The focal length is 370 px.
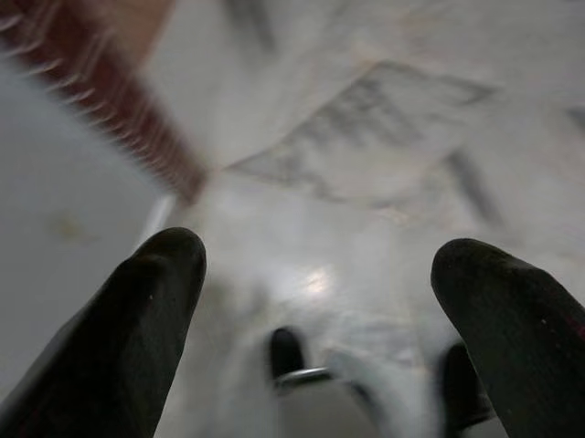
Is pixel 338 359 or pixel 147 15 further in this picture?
pixel 147 15

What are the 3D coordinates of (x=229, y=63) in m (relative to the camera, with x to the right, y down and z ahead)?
(-0.149, -0.348, 0.814)

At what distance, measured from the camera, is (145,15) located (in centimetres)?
82.9

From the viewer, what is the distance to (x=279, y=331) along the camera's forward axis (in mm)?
640

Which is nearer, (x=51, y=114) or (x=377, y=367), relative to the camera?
(x=51, y=114)

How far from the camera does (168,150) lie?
478mm

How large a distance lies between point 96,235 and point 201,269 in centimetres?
39.8

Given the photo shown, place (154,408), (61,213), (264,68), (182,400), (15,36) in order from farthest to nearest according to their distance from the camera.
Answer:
1. (264,68)
2. (182,400)
3. (61,213)
4. (15,36)
5. (154,408)

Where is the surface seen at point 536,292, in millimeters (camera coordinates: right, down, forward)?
(44, 13, 69)

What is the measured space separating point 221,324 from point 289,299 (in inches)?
4.95

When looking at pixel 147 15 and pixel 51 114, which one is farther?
pixel 147 15

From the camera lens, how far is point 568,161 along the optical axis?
82.3 centimetres

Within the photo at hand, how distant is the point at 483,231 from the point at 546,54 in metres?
0.475

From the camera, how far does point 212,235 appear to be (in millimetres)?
677

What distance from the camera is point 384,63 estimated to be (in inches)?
32.24

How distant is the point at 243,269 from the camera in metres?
0.668

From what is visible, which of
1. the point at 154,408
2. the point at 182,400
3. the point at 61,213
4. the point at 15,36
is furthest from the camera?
the point at 182,400

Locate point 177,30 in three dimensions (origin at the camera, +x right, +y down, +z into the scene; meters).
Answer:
(-0.269, -0.430, 0.826)

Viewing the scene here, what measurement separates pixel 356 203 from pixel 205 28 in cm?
53.0

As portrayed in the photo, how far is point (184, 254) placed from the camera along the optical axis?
0.289 feet

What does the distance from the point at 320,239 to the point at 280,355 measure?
0.213m

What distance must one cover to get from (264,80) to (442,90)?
39.4 centimetres

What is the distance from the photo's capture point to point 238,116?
2.545ft
